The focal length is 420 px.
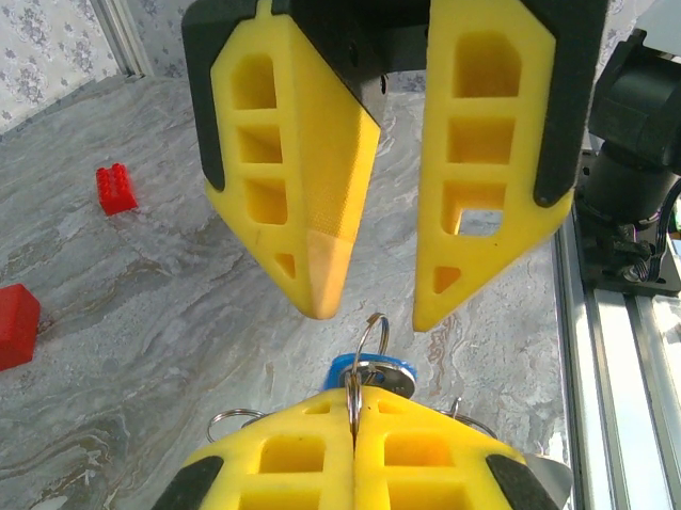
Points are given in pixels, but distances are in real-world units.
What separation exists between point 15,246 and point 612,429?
532 millimetres

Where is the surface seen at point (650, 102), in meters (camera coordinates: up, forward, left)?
(0.105, 0.283, -0.214)

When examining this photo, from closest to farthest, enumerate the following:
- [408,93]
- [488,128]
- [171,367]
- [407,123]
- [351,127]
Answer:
[488,128] < [351,127] < [171,367] < [407,123] < [408,93]

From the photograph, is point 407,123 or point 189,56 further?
point 407,123

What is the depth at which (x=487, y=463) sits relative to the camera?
61mm

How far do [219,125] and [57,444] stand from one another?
0.940ft

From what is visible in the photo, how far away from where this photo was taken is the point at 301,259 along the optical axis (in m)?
0.091

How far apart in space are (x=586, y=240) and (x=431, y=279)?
1.117 feet

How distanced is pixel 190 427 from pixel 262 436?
236 millimetres

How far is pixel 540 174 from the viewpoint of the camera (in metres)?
0.069

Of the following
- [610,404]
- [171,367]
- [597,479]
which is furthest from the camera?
[171,367]

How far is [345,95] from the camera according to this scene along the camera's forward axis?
0.343 ft

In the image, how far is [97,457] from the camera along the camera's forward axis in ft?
0.870

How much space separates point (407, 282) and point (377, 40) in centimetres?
25.1

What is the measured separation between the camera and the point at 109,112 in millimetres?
622

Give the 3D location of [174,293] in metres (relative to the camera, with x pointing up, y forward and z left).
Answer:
(-0.033, 0.359, 0.142)

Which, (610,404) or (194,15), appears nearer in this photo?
(194,15)

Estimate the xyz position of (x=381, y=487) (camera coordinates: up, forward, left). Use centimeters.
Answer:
(-3.2, 5.7, -0.6)

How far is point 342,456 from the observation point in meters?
0.064

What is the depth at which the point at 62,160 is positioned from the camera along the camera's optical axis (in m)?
0.531

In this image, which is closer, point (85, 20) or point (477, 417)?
point (477, 417)

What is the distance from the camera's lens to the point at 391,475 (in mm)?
59

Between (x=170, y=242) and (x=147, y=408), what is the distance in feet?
0.558
